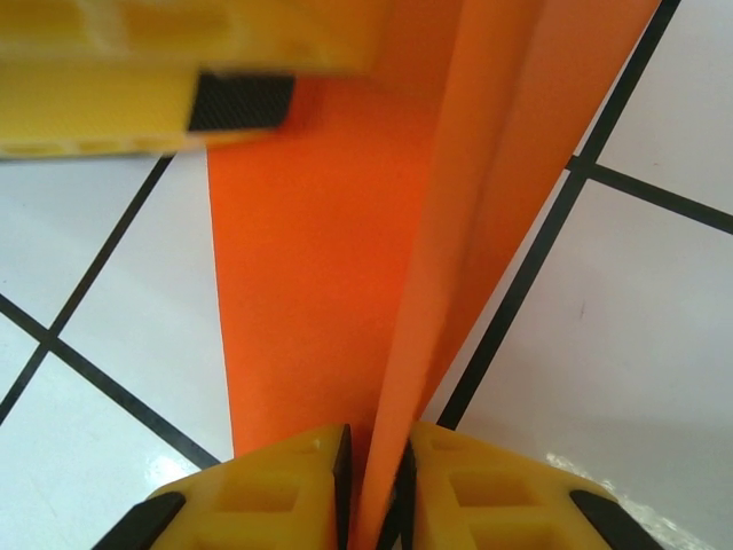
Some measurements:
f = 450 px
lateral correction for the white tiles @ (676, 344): Right: 2.3 inches
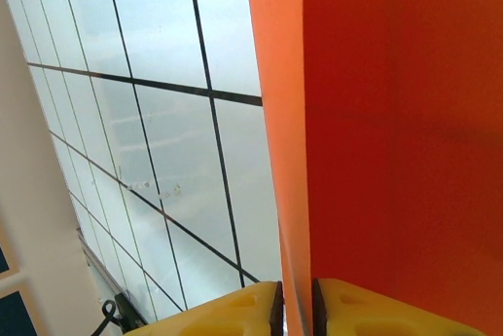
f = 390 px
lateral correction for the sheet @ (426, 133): Right: 1.3 inches
